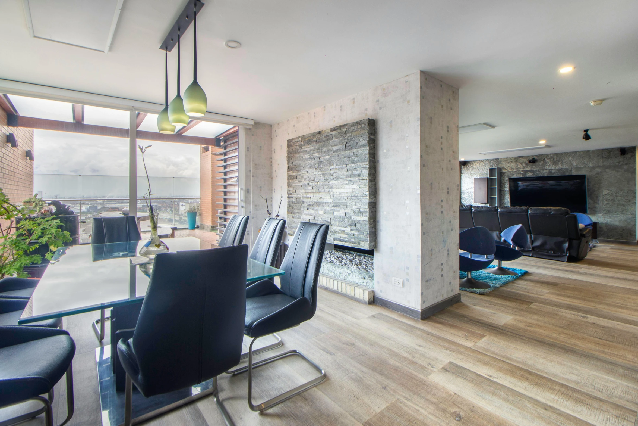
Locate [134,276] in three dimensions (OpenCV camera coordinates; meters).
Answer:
(-1.04, 0.36, 1.74)

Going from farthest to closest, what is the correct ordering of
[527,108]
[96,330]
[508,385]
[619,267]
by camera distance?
[619,267]
[527,108]
[96,330]
[508,385]

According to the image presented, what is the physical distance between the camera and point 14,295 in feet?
6.54

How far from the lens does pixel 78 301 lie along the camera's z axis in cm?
133

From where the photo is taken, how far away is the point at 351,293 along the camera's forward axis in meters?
3.52

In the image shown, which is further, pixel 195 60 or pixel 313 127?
pixel 313 127

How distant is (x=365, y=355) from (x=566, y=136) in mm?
6339

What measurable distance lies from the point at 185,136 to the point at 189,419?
3.90 m

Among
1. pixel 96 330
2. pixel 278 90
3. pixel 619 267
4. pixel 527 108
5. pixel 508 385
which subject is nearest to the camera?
pixel 508 385

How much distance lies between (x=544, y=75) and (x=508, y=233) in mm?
2645

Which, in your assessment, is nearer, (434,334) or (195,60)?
(195,60)

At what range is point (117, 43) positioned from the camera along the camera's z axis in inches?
92.0

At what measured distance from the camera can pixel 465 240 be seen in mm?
3900

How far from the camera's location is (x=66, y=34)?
2189 mm

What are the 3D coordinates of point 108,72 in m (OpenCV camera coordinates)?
(-1.99, -1.32, 2.90)

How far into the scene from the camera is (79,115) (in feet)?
11.9

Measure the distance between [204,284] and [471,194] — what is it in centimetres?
1001

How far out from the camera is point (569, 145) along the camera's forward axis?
6.89 metres

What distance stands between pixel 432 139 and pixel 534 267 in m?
3.45

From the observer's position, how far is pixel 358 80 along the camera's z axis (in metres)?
3.10

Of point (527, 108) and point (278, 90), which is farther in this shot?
point (527, 108)

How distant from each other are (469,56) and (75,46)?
10.4 feet

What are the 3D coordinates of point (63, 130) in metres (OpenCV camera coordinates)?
(-2.99, -0.97, 3.60)
